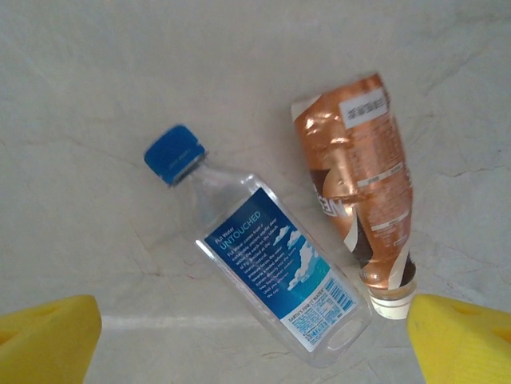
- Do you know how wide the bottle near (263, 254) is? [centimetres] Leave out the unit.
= 4.9
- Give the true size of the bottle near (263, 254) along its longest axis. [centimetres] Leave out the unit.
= 16.1
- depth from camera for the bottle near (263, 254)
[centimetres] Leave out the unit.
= 16.2
